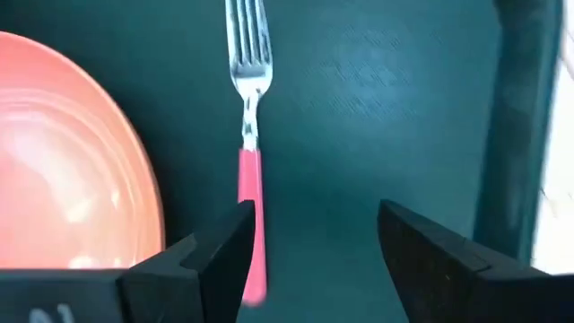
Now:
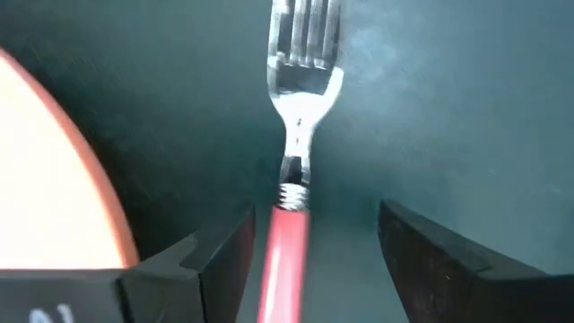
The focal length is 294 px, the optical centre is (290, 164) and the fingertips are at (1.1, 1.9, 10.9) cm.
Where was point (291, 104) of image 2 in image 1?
[245, 84]
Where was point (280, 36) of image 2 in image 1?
[234, 37]
